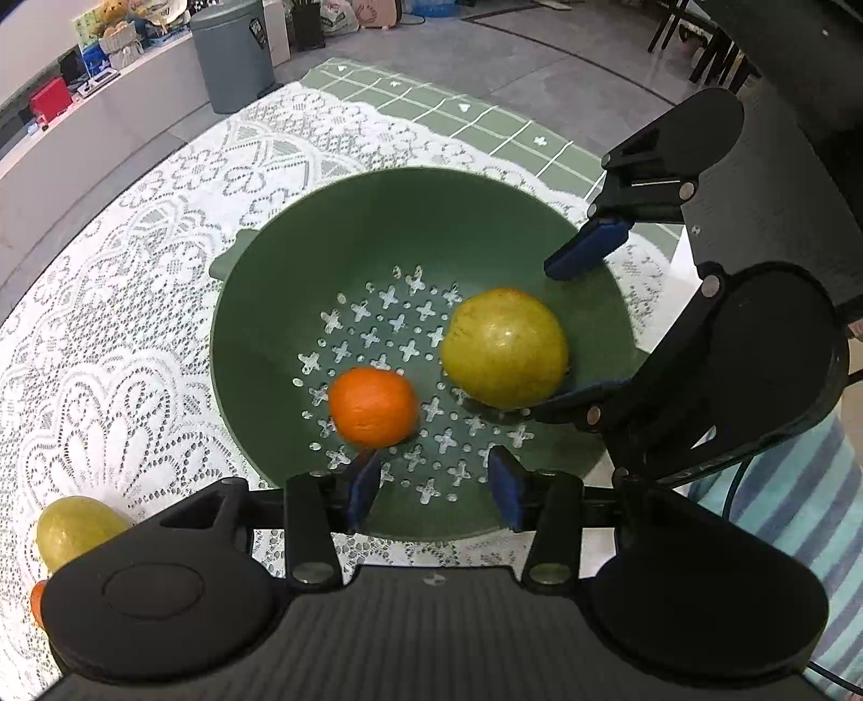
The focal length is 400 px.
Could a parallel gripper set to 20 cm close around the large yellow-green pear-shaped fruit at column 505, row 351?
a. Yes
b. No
a.

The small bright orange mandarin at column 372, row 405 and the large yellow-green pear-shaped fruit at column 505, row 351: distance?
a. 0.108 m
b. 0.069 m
b.

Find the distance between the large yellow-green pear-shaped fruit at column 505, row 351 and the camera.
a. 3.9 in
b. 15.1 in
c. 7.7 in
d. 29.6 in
c.

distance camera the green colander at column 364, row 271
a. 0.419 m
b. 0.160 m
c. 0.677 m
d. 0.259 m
d.

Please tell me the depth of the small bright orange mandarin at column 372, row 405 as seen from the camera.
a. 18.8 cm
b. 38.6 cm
a.

